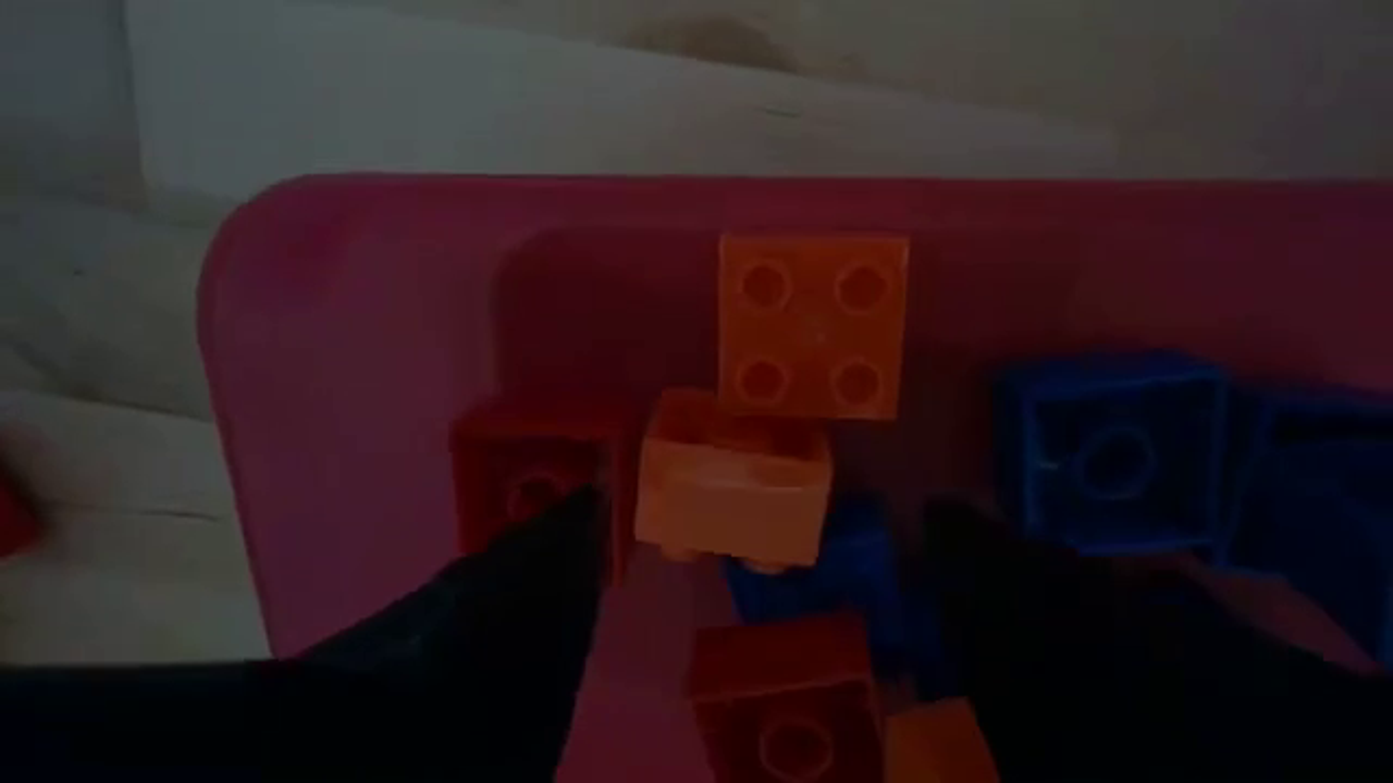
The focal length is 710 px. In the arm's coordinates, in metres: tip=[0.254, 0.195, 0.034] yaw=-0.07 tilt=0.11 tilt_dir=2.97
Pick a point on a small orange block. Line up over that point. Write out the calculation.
Small orange block: at (736, 483)
Where the gripper would land: (772, 495)
Error right in the image ~ -0.006 m
Error up in the image ~ 0.002 m
Image right, in the arm's axes = (cos(yaw), sin(yaw)) = (cos(-0.07), sin(-0.07)) = (0.998, -0.070)
Image up, in the arm's axes = (-sin(yaw), cos(yaw)) = (0.070, 0.998)
Move = error right * image right + error up * image up = -0.006 * (0.998, -0.070) + 0.002 * (0.070, 0.998) = (-0.006, 0.002) m
New position = tip + move = (0.254, 0.195) + (-0.006, 0.002) = (0.248, 0.197) m
Length of the move = sqrt((-0.006)**2 + 0.002**2) = 0.006 m
Lined up already (within 0.02 m)? 0.006 < 0.02, so yes
